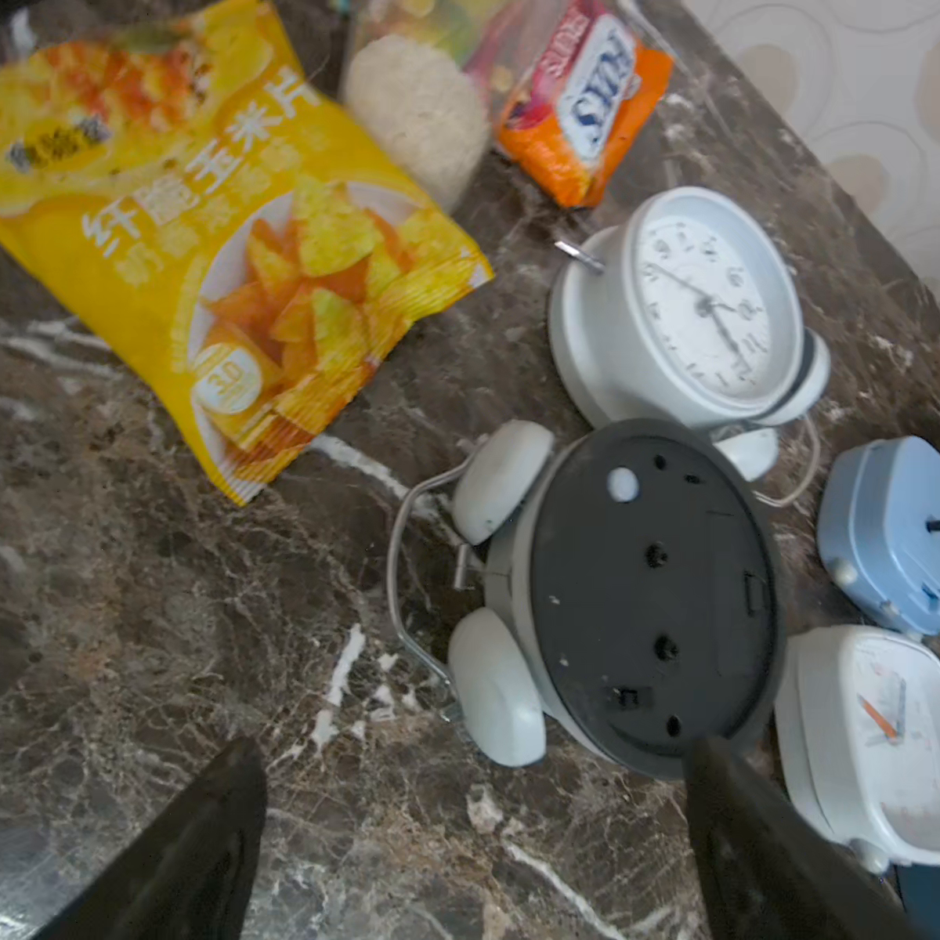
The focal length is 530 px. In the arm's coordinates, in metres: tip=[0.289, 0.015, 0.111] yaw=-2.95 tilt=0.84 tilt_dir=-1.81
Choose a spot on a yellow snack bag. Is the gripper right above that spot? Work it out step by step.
Yellow snack bag: pixel (192, 246)
Where the gripper would land: (351, 698)
Gap right in the image ≈ -0.066 m
Gap up in the image ≈ 0.132 m
Image right, in the arm's axes = (cos(yaw), sin(yaw)) = (cos(-2.95), sin(-2.95)) = (-0.982, -0.190)
Image up, in the arm's axes = (-sin(yaw), cos(yaw)) = (0.190, -0.982)
Move = gap right * image right + gap up * image up = -0.066 * (-0.982, -0.190) + 0.132 * (0.190, -0.982) = (0.090, -0.117) m
Target = tip + move = (0.289, 0.015) + (0.090, -0.117) = (0.379, -0.102) m
Length of the move = sqrt(0.090^2 + (-0.117)^2) = 0.148 m
Lined up (within 0.02 m)? 0.148 >= 0.02, so no
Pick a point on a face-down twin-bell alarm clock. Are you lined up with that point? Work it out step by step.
Face-down twin-bell alarm clock: pixel (647, 595)
Where the gripper would land: (351, 698)
Gap right in the image ≈ 0.090 m
Gap up in the image ≈ 0.032 m
Image right, in the arm's axes = (cos(yaw), sin(yaw)) = (cos(-2.95), sin(-2.95)) = (-0.982, -0.190)
Image up, in the arm's axes = (-sin(yaw), cos(yaw)) = (0.190, -0.982)
Move = gap right * image right + gap up * image up = 0.090 * (-0.982, -0.190) + 0.032 * (0.190, -0.982) = (-0.082, -0.049) m
Target = tip + move = (0.289, 0.015) + (-0.082, -0.049) = (0.207, -0.034) m
Length of the move = sqrt((-0.082)^2 + (-0.049)^2) = 0.096 m
Lined up (within 0.02 m)? 0.096 >= 0.02, so no
